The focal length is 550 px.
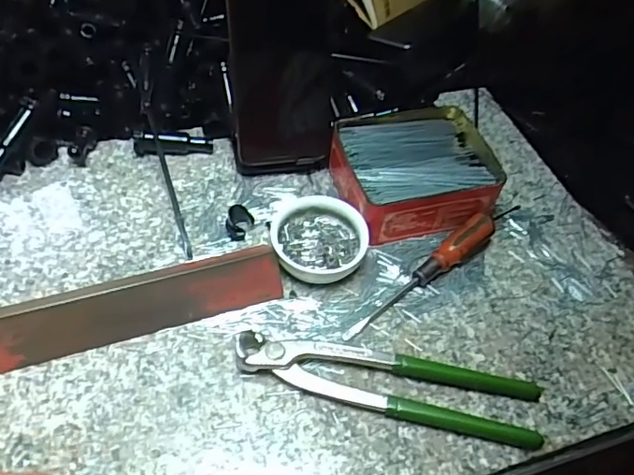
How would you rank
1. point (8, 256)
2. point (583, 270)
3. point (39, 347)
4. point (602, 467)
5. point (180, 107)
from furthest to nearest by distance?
point (602, 467) → point (180, 107) → point (583, 270) → point (8, 256) → point (39, 347)

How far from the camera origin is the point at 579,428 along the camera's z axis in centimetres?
36.2

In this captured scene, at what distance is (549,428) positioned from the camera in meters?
0.360

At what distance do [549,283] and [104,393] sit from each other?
0.339 metres

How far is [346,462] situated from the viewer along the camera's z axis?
1.097 feet

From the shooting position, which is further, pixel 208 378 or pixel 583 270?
pixel 583 270

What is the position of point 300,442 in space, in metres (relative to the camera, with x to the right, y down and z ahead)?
(-0.010, 0.128, 0.339)

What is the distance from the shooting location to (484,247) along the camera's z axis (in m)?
0.449

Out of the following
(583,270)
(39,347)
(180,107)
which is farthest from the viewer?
(180,107)

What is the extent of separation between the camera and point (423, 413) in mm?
351

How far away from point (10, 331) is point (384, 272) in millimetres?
262

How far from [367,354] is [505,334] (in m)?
0.110

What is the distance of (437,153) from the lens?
48.1 centimetres

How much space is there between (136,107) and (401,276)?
0.909ft

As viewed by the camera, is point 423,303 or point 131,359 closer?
point 131,359

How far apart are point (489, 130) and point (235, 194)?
26.9 centimetres

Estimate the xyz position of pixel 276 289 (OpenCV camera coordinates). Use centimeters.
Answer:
(-3.0, 3.8, 40.0)

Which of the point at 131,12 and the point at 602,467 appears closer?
the point at 131,12

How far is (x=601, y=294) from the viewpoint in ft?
1.428

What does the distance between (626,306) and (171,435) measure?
351 mm

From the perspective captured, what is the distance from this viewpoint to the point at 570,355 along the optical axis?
39.6 cm

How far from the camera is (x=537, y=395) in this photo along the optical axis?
37.2 centimetres

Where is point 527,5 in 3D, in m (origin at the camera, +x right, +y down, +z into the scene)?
(0.256, -0.282, 0.661)
